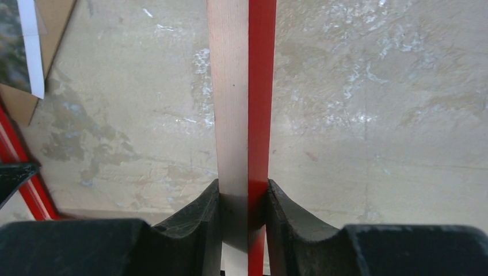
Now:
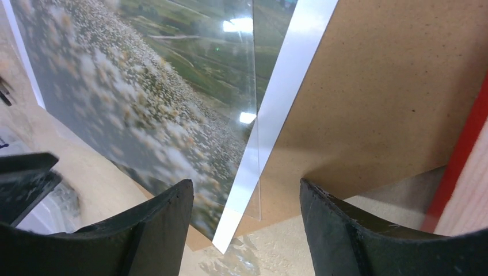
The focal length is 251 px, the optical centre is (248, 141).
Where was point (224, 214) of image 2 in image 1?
[27, 46]
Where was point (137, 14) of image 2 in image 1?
out of view
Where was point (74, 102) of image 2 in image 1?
out of view
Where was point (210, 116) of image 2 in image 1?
out of view
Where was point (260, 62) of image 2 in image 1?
out of view
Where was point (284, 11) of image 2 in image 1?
out of view
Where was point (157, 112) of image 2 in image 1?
out of view
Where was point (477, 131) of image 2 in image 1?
out of view
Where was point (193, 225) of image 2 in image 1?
[11, 85]
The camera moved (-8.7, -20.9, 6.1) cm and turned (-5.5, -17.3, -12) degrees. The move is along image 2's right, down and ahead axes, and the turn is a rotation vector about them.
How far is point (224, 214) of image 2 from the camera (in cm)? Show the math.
Same point in image 1: (27, 46)
Lens distortion: small
With the camera's turn undone = (27, 46) rotated by (5.5, 17.3, 12) degrees = (151, 5)
Disparity in y = 5 - 214 = -209 px
Pixels from centre = 5 - 141 = -136 px
Depth = (focal length * move down - pixels from centre * move ahead) / disparity = (251 * (-20.9) - (-136) * 6.1) / (-209) = (-5245.9 - (-829.6)) / (-209) = -4416.3 / (-209) = 21.1 cm
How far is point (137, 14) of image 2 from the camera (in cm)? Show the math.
Same point in image 1: out of view, so can't triangulate
Estimated depth: about 15.6 cm
